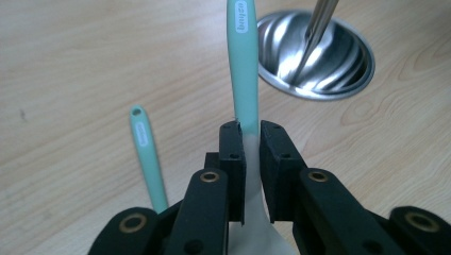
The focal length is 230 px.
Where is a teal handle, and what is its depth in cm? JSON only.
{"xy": [139, 124], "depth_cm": 19.8}
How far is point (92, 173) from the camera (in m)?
0.182
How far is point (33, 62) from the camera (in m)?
0.240
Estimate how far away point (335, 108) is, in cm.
22.3
